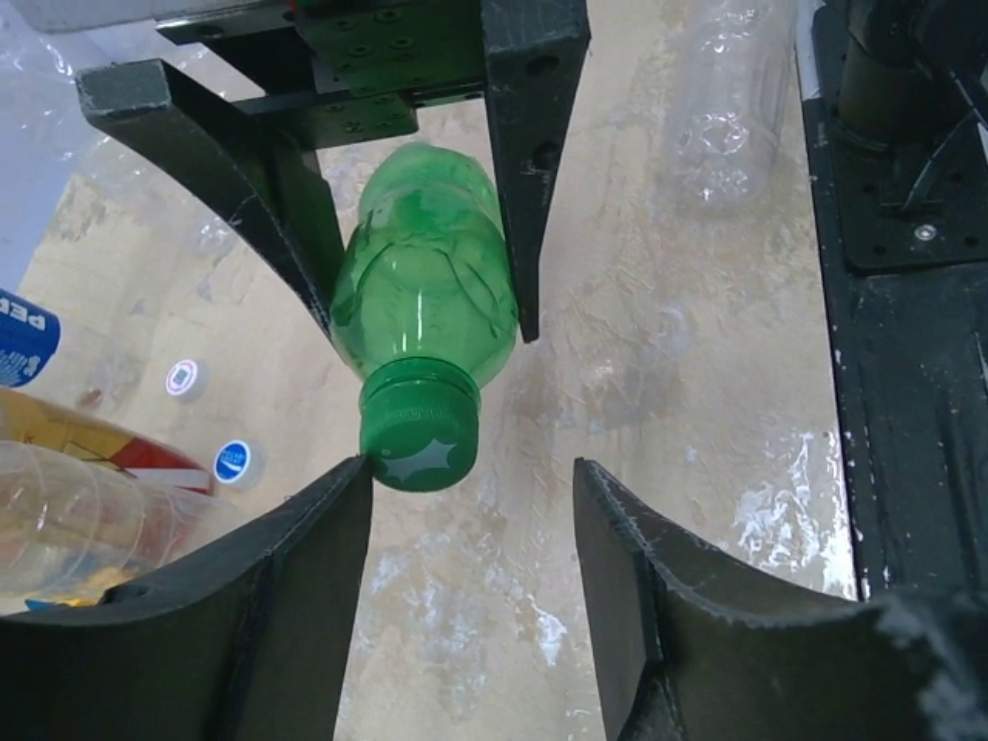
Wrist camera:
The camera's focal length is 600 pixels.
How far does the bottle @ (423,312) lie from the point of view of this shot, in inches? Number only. 6.6
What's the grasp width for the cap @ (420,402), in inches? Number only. 1.1
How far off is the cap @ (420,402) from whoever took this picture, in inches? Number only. 5.6
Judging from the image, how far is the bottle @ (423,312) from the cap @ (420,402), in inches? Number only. 1.3
